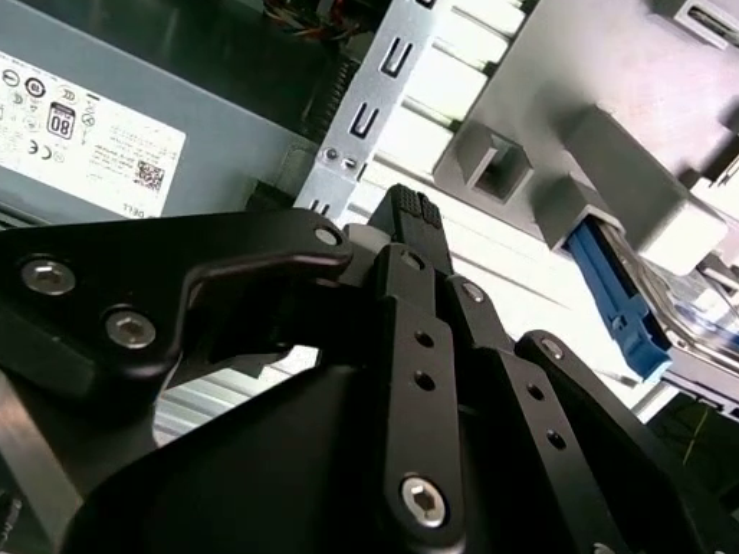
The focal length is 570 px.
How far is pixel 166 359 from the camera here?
0.234ft

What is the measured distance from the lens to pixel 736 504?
69.14 inches

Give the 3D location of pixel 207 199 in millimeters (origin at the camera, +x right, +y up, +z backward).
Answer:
(-61, 29, -214)

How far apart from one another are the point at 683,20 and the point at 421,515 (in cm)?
31.7

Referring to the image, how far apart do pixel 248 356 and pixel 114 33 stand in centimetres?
15.0

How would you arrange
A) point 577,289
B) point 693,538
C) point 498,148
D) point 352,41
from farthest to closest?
point 577,289, point 498,148, point 352,41, point 693,538

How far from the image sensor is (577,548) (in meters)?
0.067

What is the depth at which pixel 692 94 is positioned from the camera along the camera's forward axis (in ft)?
1.086

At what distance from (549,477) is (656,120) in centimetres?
32.8

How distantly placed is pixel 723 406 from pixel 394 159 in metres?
0.228

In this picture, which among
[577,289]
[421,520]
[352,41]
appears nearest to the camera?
[421,520]

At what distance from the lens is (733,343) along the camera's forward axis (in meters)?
0.281

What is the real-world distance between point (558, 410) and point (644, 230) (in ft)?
0.556

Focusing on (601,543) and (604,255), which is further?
(604,255)

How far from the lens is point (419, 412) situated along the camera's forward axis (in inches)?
3.06

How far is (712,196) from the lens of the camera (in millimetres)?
354

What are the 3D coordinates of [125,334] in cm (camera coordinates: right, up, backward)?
(-3.1, -0.7, -7.1)

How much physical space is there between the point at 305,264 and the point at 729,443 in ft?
6.304

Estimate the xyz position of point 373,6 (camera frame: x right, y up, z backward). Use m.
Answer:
(0.001, 0.085, -0.176)

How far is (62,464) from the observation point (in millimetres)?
65

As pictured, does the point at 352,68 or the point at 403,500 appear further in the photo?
the point at 352,68

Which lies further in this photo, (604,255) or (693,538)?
(604,255)

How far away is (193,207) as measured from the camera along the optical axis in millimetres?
216
